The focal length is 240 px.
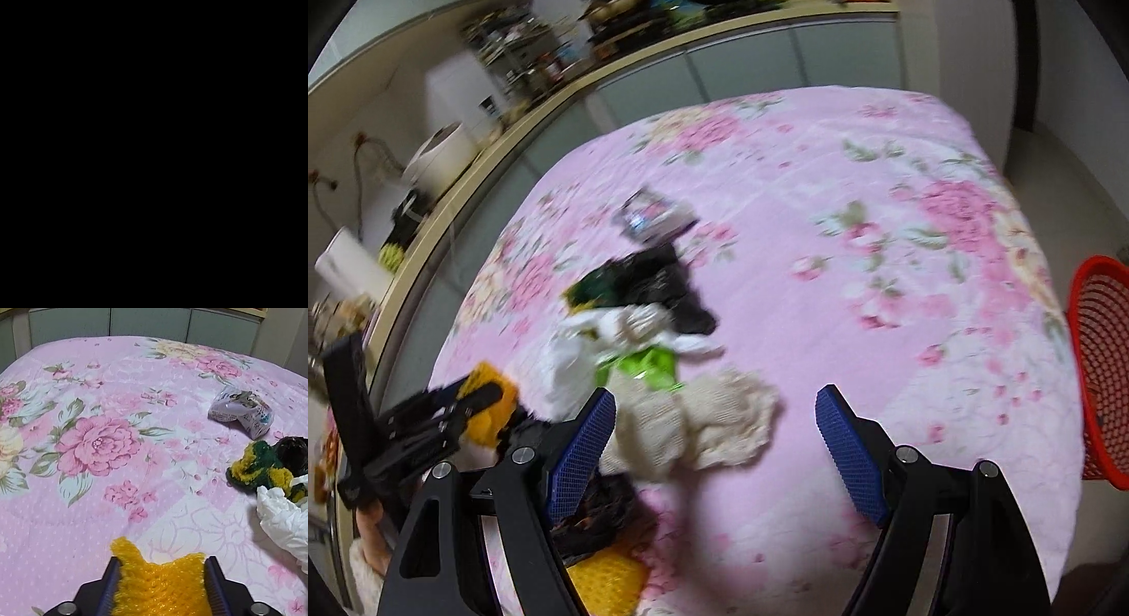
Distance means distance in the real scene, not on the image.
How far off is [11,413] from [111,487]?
16.2cm

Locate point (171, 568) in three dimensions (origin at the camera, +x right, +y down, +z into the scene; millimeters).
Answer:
(10, 59, 126)

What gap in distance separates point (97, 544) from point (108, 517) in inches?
0.86

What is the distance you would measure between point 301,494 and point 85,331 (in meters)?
1.107

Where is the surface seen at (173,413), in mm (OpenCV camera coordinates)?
(21, -53, 259)

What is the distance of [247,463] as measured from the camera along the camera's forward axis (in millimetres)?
178

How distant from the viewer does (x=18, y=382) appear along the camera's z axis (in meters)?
0.282

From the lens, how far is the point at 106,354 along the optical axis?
0.357m

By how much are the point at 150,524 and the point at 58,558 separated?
65 millimetres

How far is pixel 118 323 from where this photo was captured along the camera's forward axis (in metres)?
0.969

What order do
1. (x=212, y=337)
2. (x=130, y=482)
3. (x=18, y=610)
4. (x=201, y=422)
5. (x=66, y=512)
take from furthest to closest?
(x=212, y=337) > (x=201, y=422) > (x=130, y=482) > (x=66, y=512) > (x=18, y=610)

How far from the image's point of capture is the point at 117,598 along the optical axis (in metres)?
0.106

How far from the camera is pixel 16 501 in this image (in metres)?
0.160

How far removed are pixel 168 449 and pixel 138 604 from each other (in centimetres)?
13.9

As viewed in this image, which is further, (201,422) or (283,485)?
(201,422)

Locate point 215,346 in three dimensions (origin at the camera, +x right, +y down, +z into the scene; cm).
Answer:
(31.1, -61.6, 113.2)

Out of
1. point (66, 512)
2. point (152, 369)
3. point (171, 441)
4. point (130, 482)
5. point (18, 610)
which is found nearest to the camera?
point (18, 610)

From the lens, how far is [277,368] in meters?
0.461

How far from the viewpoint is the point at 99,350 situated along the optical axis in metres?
0.364

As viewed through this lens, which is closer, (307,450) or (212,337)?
(307,450)

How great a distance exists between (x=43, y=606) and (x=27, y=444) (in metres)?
0.147

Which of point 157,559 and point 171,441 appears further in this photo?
point 171,441

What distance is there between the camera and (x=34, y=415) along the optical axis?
0.770ft
